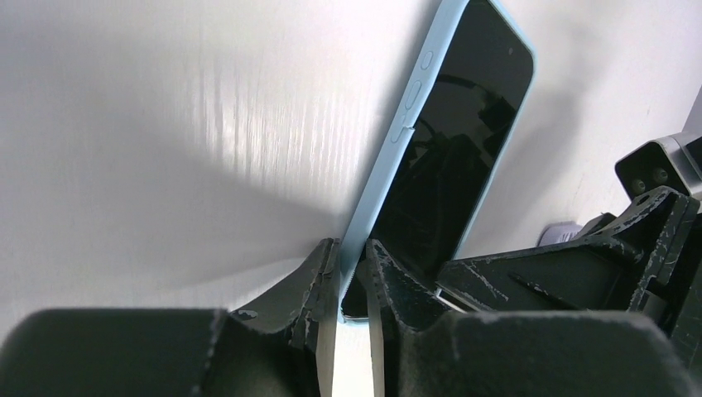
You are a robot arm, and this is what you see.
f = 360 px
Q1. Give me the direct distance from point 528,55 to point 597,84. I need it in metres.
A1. About 0.109 metres

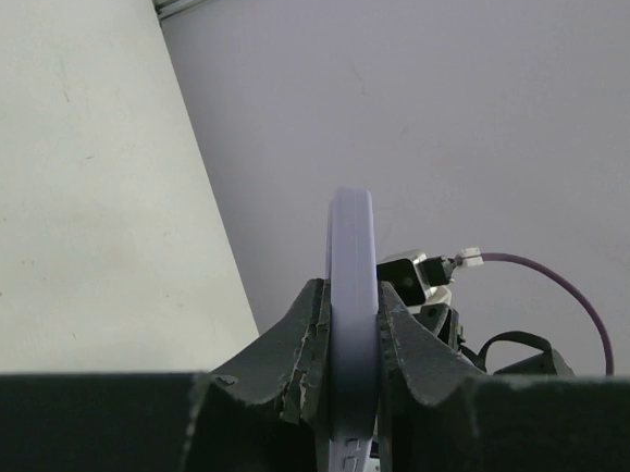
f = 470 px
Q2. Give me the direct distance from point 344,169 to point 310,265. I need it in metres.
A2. About 0.167 metres

